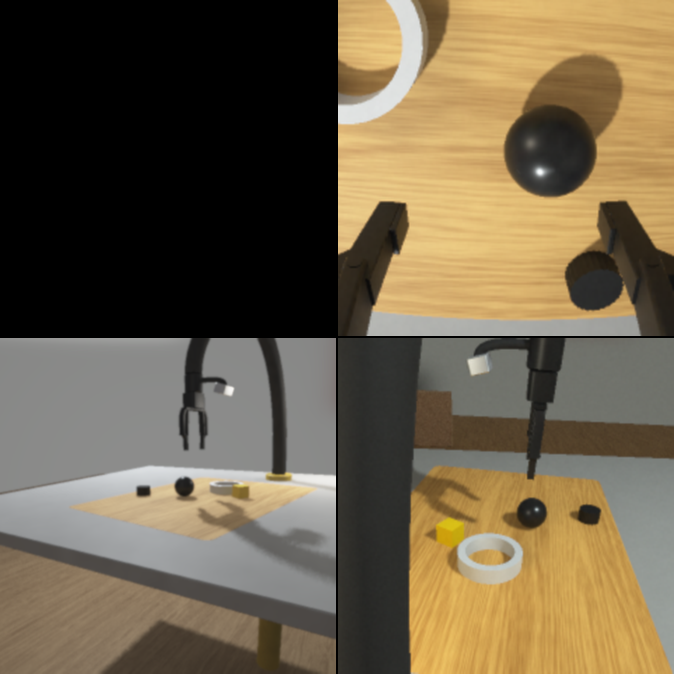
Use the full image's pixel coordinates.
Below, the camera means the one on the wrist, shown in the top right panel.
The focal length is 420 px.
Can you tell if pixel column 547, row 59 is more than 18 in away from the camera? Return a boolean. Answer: False
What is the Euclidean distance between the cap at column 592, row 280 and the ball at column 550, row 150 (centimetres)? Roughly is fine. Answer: 13 cm
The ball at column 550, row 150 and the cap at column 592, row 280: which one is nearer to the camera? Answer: The ball
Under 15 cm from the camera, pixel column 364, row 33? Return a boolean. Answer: False
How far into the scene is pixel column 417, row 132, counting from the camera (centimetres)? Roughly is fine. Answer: 28 cm
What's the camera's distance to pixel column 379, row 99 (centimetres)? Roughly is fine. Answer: 24 cm
